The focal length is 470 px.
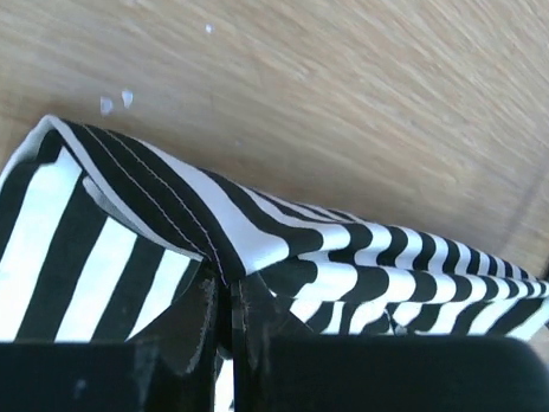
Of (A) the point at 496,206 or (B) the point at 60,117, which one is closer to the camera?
(B) the point at 60,117

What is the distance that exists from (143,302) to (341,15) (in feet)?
0.620

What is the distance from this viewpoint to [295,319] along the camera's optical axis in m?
0.092

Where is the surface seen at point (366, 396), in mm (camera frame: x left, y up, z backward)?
(-6, -13, -32)

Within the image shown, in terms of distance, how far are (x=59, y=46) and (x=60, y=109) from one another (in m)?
0.025

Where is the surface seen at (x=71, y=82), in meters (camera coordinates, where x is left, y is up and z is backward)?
(0.085, 0.052, -0.189)

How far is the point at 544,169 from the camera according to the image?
1.593 feet

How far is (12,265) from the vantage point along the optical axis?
19.4 cm

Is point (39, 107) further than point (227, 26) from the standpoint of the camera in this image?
No

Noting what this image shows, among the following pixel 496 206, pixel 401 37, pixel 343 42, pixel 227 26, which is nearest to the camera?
pixel 227 26

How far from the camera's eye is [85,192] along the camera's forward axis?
198 mm

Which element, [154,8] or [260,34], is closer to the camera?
[154,8]

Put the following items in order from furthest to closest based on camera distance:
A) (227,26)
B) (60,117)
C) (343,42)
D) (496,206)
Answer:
(496,206) → (343,42) → (227,26) → (60,117)

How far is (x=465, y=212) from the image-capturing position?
421mm

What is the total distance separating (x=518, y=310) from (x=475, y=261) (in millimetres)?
88

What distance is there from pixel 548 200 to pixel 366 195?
0.295 meters

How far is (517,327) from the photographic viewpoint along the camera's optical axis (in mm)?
423

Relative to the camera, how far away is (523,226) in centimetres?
50.3

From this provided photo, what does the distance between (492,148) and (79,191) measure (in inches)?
13.69

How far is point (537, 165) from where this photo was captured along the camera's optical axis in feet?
1.550

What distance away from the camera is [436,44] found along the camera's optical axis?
0.320 meters

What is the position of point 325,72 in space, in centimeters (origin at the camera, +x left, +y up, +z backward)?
(-2.9, 7.7, -27.1)

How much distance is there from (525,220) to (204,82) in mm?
410
